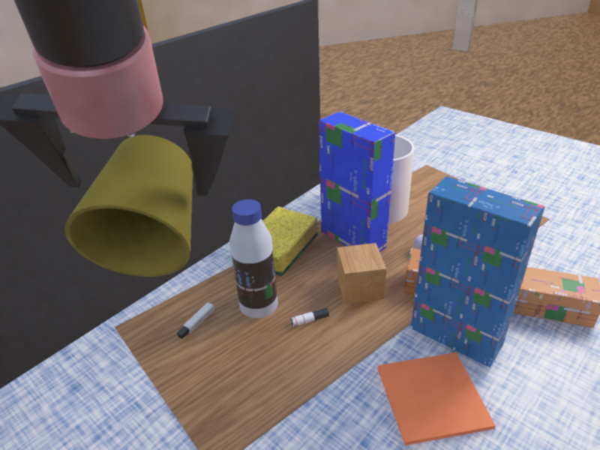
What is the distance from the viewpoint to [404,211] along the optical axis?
0.721 metres

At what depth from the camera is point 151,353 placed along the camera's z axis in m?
0.540

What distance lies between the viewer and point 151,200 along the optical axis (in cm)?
33.0

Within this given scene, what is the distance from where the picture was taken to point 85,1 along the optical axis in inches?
8.87

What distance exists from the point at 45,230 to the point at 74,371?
1.376 ft

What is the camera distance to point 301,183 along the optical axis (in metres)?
1.381

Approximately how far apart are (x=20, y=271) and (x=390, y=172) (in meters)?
0.667

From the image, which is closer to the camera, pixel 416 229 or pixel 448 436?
pixel 448 436

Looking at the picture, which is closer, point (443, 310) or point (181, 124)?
point (181, 124)

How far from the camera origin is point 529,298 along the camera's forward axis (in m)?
0.545

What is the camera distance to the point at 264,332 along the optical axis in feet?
1.828

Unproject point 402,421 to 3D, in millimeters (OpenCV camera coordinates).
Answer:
(96, 183, 457)

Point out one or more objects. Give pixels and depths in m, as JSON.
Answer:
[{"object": "box", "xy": [472, 266], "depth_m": 0.455}, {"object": "plug", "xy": [196, 320], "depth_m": 0.563}, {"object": "cup", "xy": [143, 189], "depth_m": 0.334}, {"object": "battery", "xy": [310, 317], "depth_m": 0.561}]

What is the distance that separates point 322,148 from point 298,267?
159mm

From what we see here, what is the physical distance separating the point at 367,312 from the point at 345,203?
0.146m

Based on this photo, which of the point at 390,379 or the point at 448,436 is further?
the point at 390,379

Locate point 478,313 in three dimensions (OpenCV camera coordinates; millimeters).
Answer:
(175, 87, 479)

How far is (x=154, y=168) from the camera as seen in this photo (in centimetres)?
35.3
